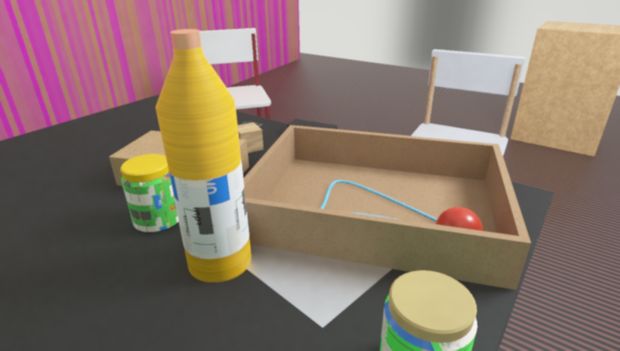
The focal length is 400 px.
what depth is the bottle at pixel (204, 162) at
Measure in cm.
Roughly 45.1 centimeters.

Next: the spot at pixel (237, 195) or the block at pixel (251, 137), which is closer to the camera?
The spot at pixel (237, 195).

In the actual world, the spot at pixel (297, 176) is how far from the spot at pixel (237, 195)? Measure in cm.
Roughly 29.5 centimeters.

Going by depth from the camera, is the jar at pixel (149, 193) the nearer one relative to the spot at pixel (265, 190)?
Yes.

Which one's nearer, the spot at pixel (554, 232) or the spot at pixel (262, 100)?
The spot at pixel (554, 232).

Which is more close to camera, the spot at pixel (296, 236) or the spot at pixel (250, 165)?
The spot at pixel (296, 236).

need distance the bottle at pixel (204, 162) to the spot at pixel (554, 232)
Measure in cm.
Roughly 215.2 centimeters.

